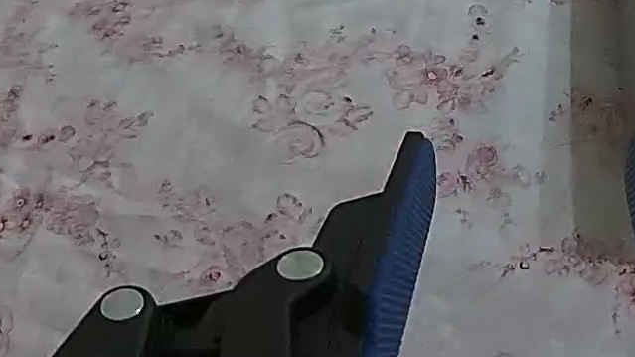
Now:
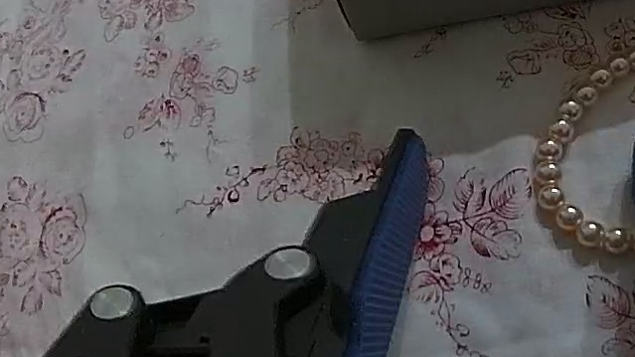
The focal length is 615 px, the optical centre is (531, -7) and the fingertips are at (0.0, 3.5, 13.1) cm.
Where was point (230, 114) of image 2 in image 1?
[523, 204]
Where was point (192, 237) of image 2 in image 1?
[482, 289]
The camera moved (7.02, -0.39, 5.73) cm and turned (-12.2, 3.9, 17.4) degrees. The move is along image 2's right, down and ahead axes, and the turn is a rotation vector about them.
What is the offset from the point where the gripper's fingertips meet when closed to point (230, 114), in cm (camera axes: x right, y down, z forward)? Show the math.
Same point in image 1: (523, 204)
Lens distortion: too large to triangulate
Depth ≈ 13.2 cm
Right of the camera ≈ -7.2 cm
Down from the camera ≈ 2.9 cm
Offset = (right, down, depth) - fingertips = (-7.2, 2.9, 13.2) - (0.0, 3.5, 13.1) = (-7.2, -0.6, 0.1) cm
Between the fingers? no
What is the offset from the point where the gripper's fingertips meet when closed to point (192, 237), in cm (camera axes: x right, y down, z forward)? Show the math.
Same point in image 1: (482, 289)
Lens distortion: too large to triangulate
Depth ≈ 11.2 cm
Right of the camera ≈ -7.4 cm
Down from the camera ≈ 5.3 cm
Offset = (right, down, depth) - fingertips = (-7.4, 5.3, 11.2) - (0.0, 3.5, 13.1) = (-7.4, 1.8, -1.9) cm
Between the fingers? no
